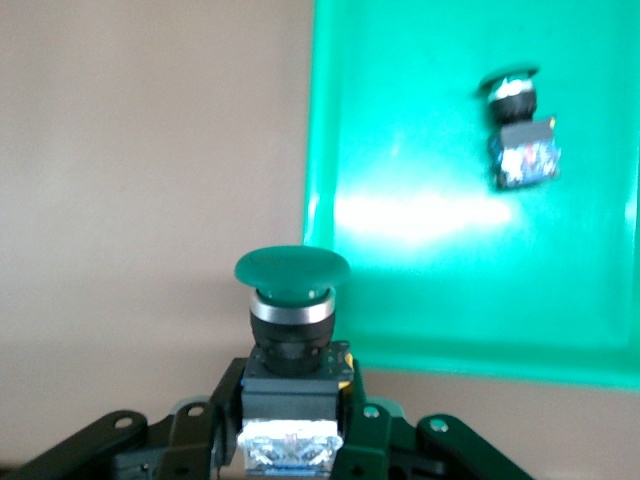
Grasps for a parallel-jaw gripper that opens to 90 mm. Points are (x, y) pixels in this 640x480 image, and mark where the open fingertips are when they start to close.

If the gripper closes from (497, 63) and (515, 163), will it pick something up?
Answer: No

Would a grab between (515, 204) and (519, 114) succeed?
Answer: No

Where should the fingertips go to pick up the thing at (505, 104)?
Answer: [[472, 133], [556, 122]]

